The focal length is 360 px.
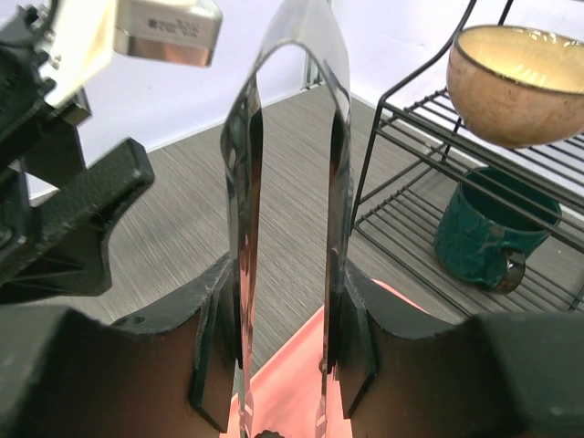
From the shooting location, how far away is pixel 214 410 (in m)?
0.091

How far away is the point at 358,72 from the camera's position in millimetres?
655

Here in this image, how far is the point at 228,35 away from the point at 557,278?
555 mm

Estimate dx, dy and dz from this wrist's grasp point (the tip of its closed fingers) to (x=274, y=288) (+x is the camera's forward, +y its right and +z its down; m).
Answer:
(0.210, -0.017, 0.053)

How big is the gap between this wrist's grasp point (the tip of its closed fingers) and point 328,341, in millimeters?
46

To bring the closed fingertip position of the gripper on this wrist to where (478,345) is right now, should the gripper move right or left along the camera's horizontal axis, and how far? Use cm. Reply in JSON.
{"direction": "right", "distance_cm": 2.2}

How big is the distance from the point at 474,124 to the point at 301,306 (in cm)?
22.1

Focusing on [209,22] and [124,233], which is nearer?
[209,22]

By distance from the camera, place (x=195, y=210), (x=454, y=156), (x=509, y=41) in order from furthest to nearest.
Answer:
(x=454, y=156), (x=195, y=210), (x=509, y=41)

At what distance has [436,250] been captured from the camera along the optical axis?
374 mm

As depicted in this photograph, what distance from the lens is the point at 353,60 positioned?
650 mm

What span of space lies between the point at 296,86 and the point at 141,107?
313mm

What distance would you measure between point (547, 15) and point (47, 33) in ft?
1.660

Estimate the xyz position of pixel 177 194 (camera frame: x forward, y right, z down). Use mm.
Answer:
(448, -146, -30)

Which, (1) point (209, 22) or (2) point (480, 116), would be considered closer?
(1) point (209, 22)

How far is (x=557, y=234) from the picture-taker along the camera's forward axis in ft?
0.809

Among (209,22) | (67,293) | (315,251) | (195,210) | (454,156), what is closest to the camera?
(209,22)

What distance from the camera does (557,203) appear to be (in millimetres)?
308

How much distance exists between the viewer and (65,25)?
13.6 centimetres

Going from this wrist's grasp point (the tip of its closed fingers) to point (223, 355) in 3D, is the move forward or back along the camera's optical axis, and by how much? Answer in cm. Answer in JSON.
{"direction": "back", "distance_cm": 4.9}

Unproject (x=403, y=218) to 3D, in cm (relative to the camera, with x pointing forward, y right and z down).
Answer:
(42.8, 13.2, 0.0)

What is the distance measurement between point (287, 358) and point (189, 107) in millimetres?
449

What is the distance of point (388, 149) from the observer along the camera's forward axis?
535 millimetres

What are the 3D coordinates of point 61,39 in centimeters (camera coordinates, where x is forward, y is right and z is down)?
(13.7, -9.0, -6.9)

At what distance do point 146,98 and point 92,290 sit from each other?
40.9 centimetres

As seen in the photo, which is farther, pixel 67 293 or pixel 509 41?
pixel 509 41

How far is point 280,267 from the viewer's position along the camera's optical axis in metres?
0.378
